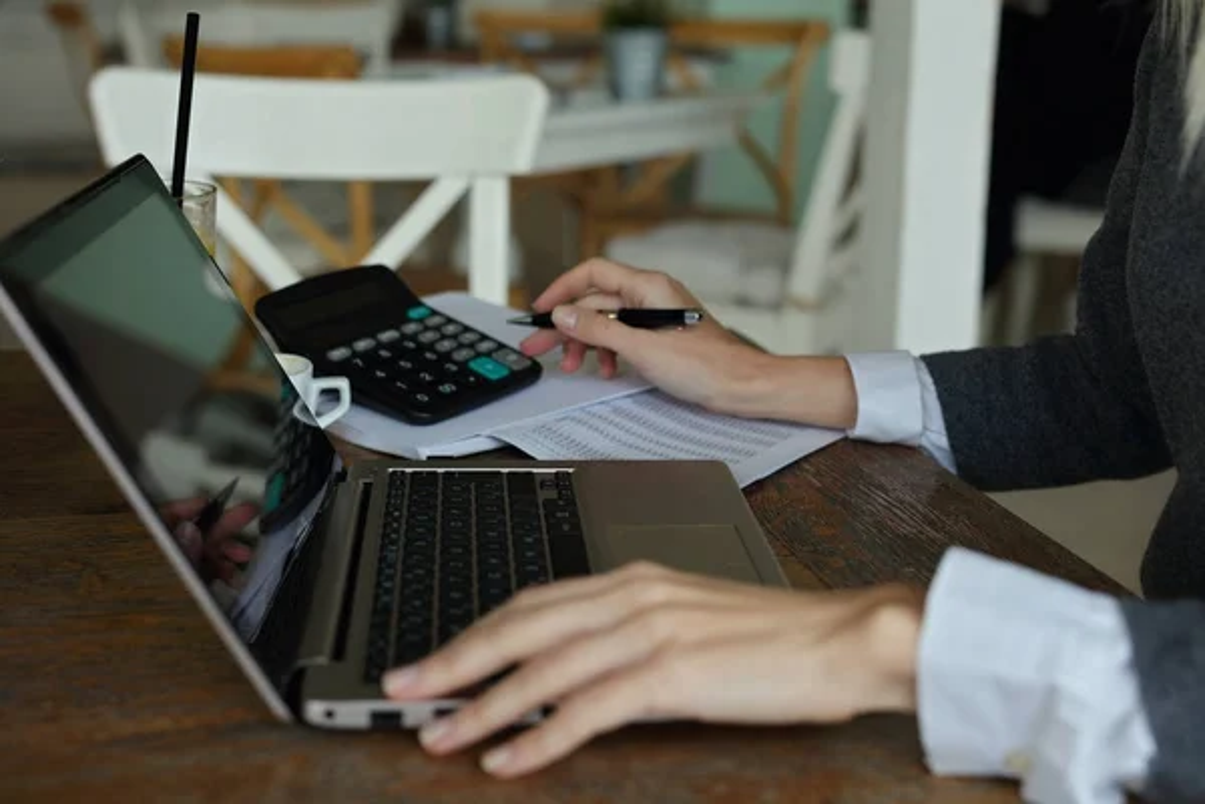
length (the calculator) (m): 0.19
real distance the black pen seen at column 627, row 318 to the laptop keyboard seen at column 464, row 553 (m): 0.38
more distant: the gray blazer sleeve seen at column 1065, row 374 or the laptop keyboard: gray blazer sleeve
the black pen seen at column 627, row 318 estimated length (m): 0.13
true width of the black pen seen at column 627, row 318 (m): 0.01
